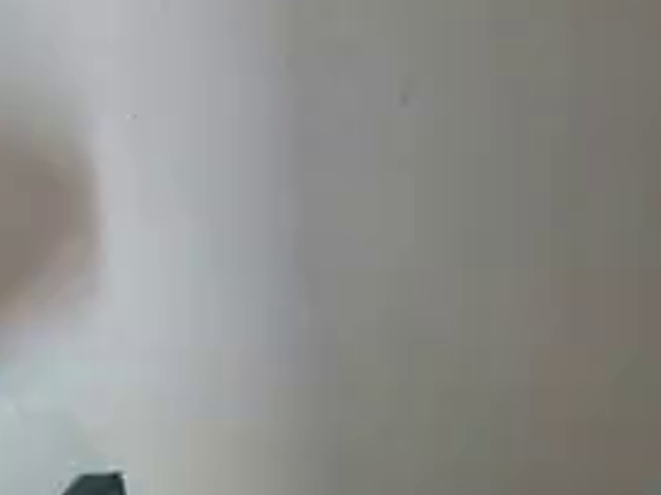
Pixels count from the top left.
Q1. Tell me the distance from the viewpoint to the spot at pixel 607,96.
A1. Maybe 604 millimetres.

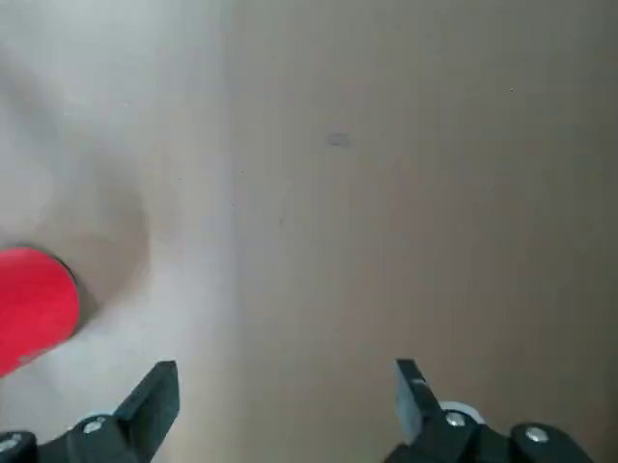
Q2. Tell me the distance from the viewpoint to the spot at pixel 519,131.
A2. Maybe 581 millimetres.

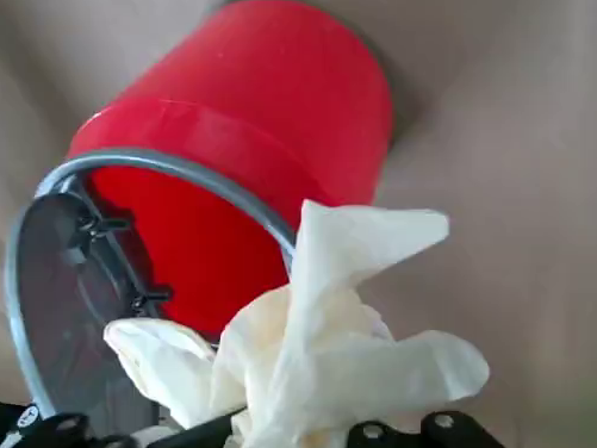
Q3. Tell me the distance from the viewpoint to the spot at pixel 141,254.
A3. Maybe 275 millimetres.

